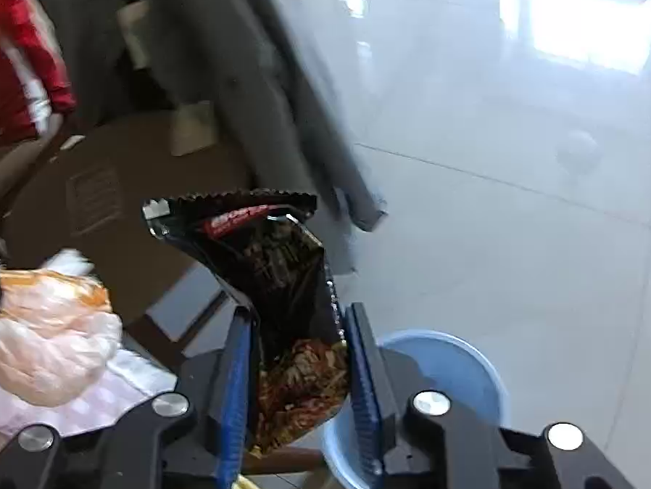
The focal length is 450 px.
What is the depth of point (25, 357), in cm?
12.7
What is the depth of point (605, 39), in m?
1.174
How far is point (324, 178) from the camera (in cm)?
67.2
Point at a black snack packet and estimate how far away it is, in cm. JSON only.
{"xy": [252, 237], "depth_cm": 11.9}
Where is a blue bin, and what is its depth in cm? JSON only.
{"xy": [454, 368], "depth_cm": 56.6}
